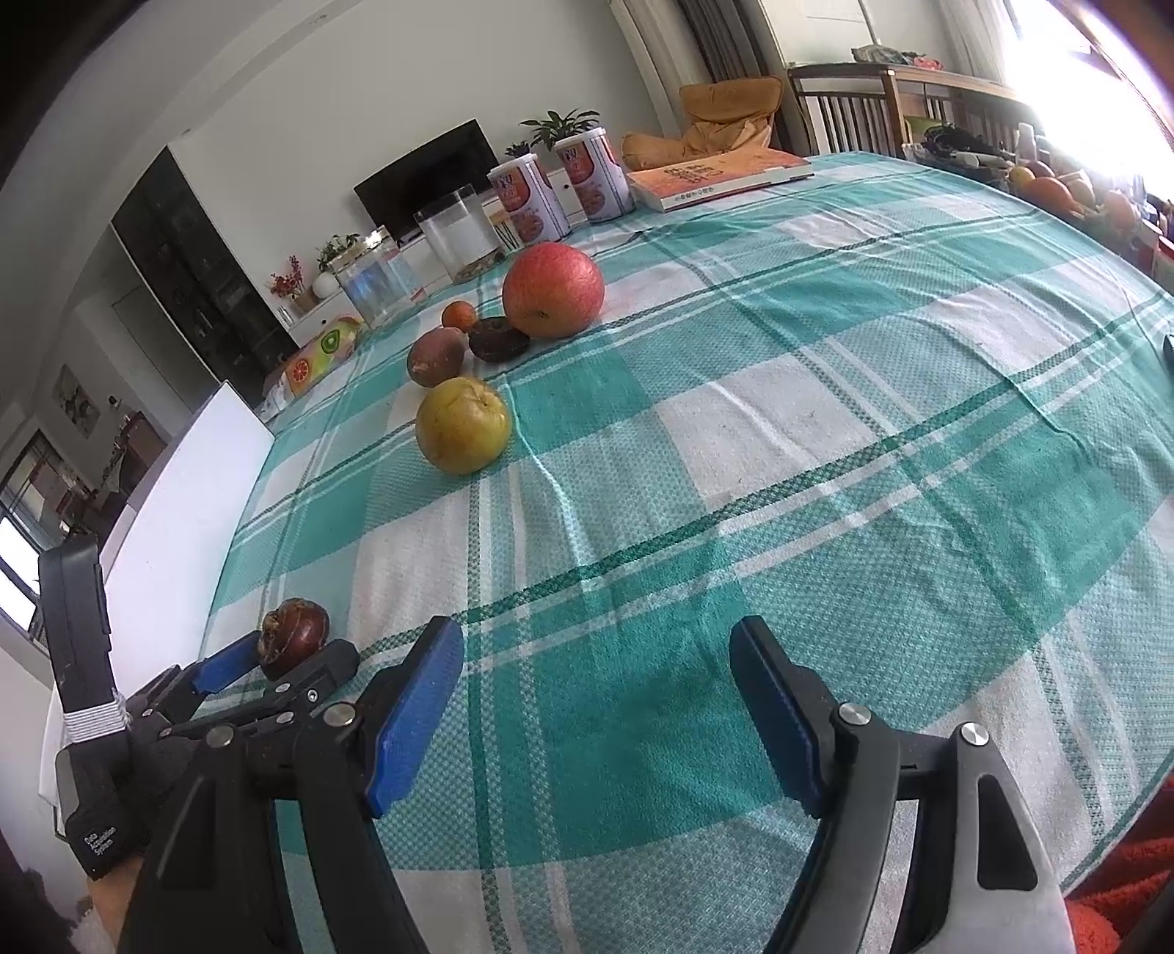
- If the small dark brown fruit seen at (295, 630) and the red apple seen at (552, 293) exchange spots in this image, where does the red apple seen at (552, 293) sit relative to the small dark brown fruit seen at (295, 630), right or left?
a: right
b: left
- b: left
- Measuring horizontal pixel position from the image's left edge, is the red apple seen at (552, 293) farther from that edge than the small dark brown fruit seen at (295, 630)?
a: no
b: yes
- b: yes
